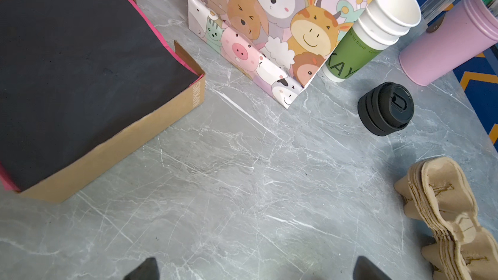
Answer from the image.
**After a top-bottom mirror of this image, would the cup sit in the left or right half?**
right

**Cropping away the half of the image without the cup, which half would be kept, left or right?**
right

